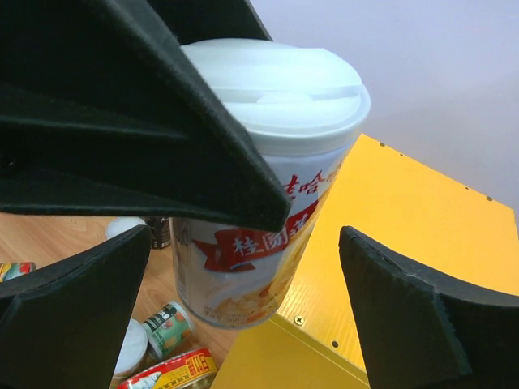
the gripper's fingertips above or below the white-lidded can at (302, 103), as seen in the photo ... below
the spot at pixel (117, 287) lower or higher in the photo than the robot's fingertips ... lower
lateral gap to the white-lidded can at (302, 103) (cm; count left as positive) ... -2
